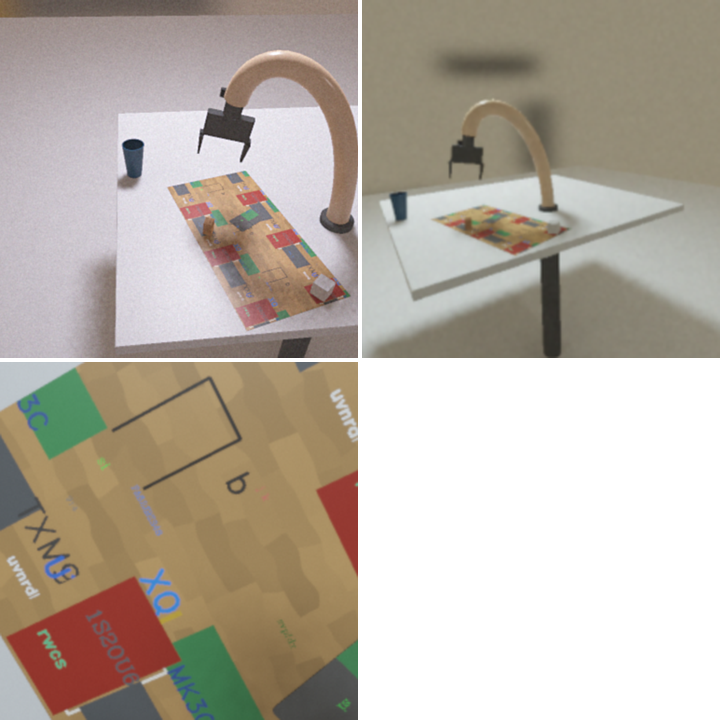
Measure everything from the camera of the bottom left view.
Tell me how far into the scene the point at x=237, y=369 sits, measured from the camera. The depth is 271 mm.
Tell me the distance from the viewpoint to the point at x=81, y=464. Its depth is about 288 mm.
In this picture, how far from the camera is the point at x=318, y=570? Close to 293 mm.
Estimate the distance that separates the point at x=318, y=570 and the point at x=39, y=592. Around 142 mm.
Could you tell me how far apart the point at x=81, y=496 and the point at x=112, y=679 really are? Around 101 mm, point to point.
